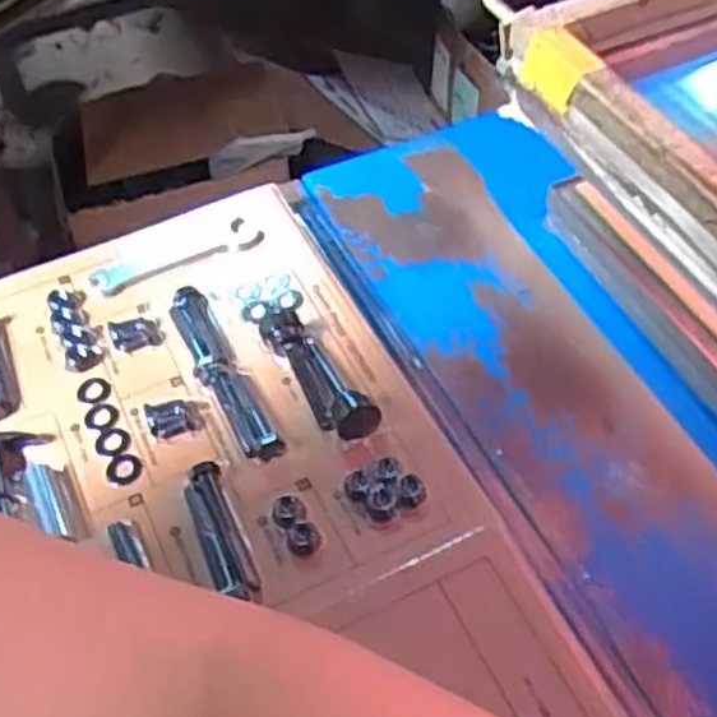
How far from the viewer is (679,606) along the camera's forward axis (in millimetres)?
469

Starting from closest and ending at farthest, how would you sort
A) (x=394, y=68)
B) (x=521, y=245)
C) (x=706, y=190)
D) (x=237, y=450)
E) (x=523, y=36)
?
(x=706, y=190) → (x=237, y=450) → (x=523, y=36) → (x=521, y=245) → (x=394, y=68)

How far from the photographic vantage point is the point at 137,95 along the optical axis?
1.868 metres

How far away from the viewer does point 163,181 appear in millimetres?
1722

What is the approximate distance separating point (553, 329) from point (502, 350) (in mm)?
40

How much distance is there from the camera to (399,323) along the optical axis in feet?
1.942

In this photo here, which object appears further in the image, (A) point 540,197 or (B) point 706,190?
(A) point 540,197

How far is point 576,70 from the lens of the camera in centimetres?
52.5

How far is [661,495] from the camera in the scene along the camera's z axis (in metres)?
0.520

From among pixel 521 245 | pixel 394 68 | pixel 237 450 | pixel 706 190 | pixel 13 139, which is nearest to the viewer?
pixel 706 190

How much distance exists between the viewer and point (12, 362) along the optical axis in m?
0.555

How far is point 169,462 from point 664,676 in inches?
11.20

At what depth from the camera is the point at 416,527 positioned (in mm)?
469

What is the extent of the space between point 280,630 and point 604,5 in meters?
0.454

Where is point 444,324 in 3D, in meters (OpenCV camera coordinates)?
(0.058, -0.023, 0.600)

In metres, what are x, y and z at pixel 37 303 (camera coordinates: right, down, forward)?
(-0.213, -0.037, 0.583)

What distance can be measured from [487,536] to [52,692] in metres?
0.271

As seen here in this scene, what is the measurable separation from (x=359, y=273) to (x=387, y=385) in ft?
0.406

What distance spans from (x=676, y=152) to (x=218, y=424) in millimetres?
290

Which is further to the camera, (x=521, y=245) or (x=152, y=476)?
(x=521, y=245)

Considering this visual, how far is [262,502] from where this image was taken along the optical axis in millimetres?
483

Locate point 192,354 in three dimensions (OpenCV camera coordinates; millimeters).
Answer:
(-103, -3, 545)

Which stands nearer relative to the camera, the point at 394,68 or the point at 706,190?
the point at 706,190
